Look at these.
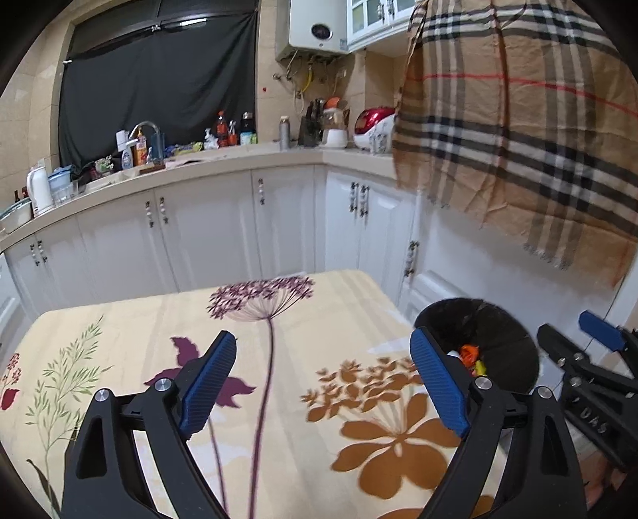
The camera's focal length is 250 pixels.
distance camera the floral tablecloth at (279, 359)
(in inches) 10.4 in.
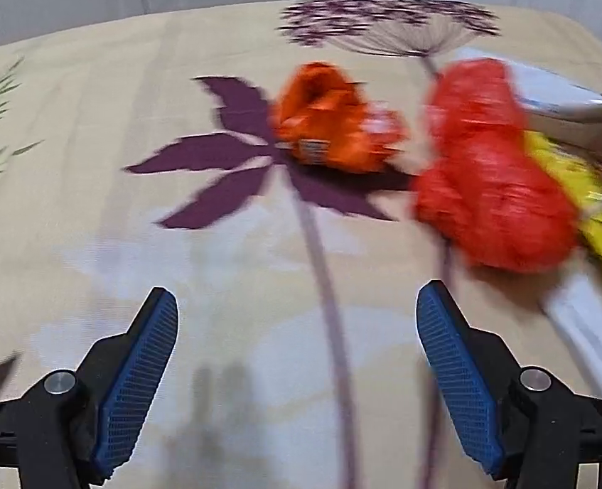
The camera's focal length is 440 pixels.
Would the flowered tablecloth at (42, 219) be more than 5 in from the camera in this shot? Yes.
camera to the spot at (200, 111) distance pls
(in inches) 8.9 in.
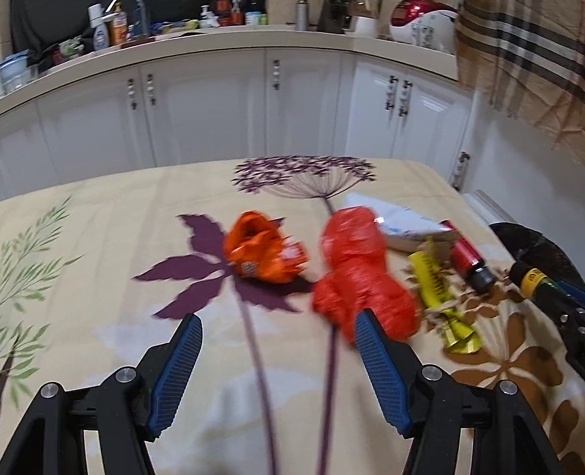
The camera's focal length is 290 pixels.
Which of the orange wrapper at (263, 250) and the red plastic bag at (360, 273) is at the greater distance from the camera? The orange wrapper.
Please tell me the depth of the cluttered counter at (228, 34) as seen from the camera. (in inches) 29.5 in.
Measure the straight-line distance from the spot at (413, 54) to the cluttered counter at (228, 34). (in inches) 22.9 in.
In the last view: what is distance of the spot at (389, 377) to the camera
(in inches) 3.1 in.
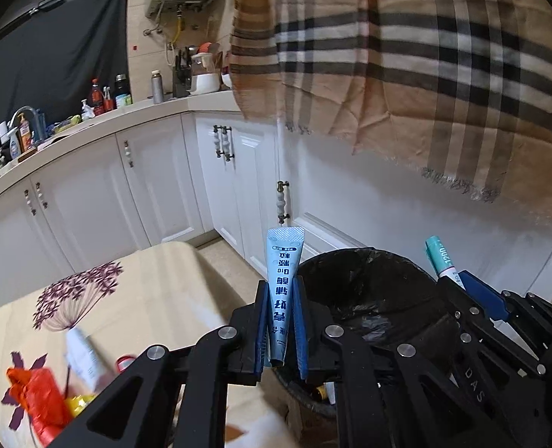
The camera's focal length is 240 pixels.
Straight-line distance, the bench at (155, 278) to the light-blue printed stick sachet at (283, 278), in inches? 7.3 in.
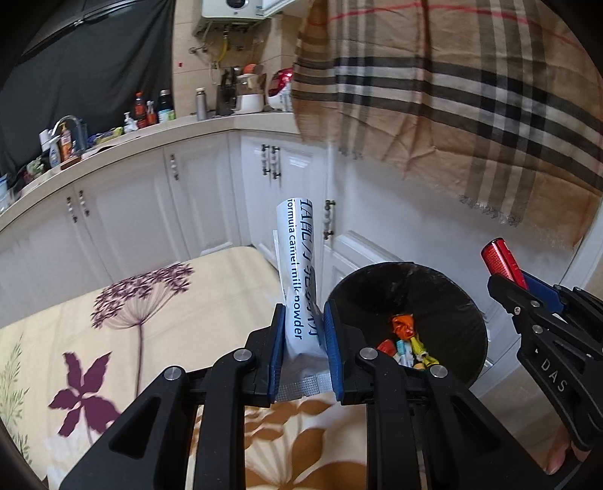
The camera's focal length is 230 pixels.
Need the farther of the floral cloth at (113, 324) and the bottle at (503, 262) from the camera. The floral cloth.
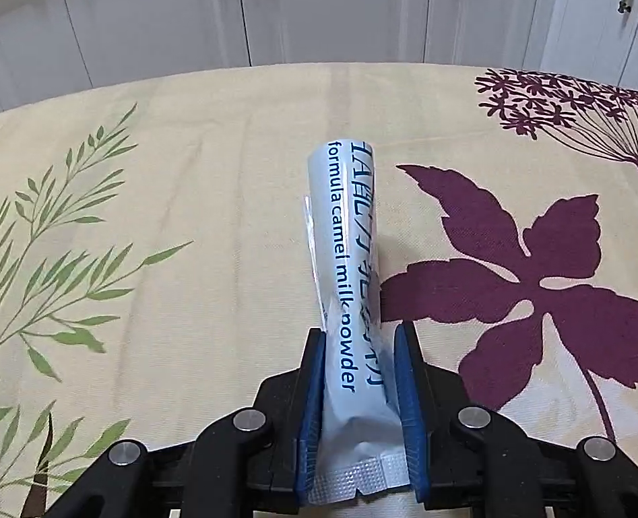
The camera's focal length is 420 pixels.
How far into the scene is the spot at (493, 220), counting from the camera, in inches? 6.4 in.
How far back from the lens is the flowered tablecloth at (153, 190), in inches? 7.6 in.
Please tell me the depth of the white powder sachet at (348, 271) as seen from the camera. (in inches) 4.2 in.
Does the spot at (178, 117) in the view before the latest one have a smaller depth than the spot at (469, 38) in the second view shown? No.
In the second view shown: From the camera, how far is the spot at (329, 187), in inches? 7.5 in.
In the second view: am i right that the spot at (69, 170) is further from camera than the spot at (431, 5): No.
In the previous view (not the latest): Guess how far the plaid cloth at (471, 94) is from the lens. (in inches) 7.7 in.
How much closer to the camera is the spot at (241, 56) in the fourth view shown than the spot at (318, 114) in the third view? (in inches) 27.7 in.
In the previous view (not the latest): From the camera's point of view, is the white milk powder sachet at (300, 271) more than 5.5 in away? No.
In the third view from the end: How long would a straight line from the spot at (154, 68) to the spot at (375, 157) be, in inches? 56.9 in.
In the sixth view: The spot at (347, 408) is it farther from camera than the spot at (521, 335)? No.
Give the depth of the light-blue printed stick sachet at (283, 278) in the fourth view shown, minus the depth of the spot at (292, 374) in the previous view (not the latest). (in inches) 1.2 in.
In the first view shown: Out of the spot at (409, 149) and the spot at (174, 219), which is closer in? The spot at (409, 149).
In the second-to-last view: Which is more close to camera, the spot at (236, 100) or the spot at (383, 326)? The spot at (383, 326).
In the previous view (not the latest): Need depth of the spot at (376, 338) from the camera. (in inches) 15.7 in.
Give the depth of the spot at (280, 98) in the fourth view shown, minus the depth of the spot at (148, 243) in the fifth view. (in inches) -19.5 in.
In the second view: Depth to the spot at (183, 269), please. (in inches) 6.6 in.
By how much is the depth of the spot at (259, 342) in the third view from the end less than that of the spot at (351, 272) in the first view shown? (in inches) 13.9 in.
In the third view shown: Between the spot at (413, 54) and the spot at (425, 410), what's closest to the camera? The spot at (425, 410).
